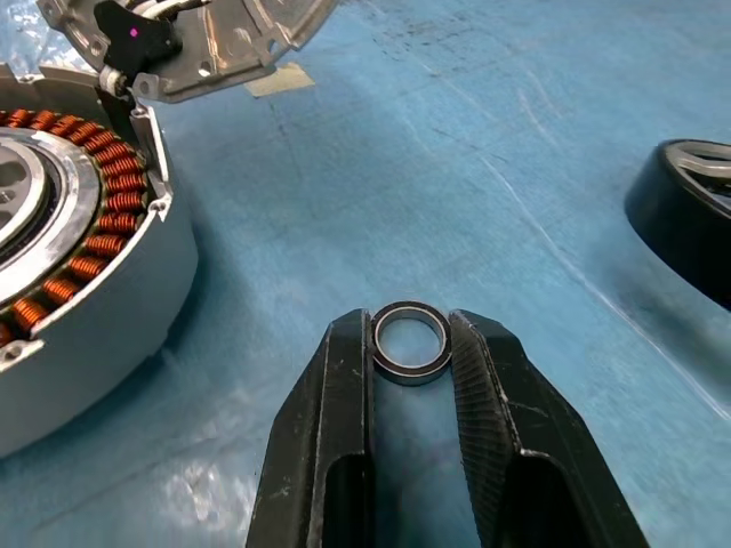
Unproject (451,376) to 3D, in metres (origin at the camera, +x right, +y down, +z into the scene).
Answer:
(0.020, 0.022, 0.102)

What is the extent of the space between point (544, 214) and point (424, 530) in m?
0.095

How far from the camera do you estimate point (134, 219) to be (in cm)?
9.4

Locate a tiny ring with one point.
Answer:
[409, 341]

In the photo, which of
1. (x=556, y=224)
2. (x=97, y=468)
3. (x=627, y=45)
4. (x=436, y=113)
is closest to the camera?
(x=97, y=468)

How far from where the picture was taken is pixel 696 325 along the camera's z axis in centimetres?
11.2

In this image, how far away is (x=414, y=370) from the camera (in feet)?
0.325

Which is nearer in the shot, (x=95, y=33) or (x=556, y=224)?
(x=95, y=33)

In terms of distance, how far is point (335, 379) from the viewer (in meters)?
0.071

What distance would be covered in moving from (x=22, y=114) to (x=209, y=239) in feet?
0.180

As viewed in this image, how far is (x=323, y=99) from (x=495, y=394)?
0.138 m

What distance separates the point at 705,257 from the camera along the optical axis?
3.56 inches

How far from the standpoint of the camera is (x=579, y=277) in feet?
0.396

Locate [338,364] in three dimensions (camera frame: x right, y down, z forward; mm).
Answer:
(-4, 15, 75)

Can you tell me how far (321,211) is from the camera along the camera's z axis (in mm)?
133

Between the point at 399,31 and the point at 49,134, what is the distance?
161 mm

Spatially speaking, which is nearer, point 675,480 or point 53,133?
point 675,480

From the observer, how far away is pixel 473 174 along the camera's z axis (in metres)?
0.147
